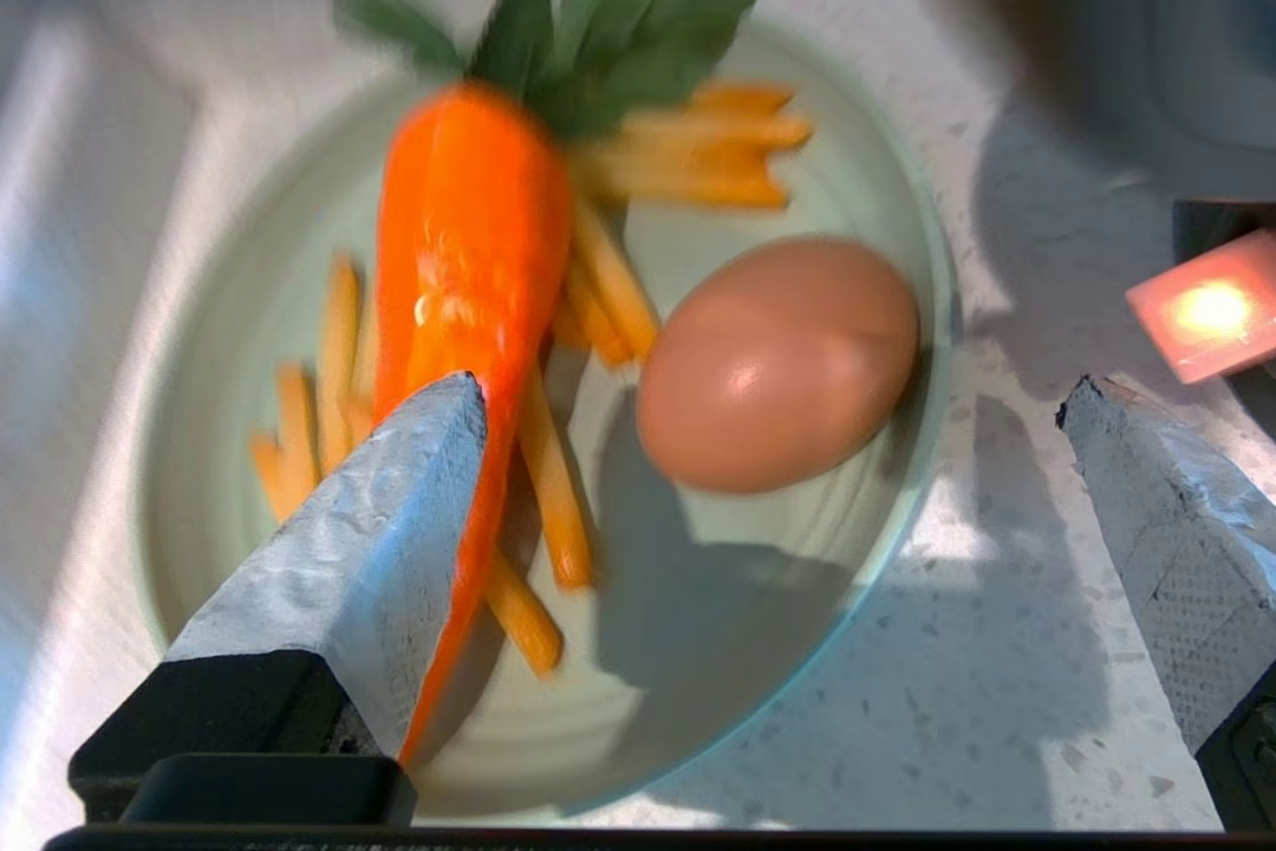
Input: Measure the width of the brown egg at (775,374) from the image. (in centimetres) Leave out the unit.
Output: 6.1
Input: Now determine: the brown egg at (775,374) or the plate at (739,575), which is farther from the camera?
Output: plate
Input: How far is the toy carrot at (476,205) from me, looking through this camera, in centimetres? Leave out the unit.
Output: 16.5
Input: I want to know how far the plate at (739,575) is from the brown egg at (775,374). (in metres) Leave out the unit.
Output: 0.048
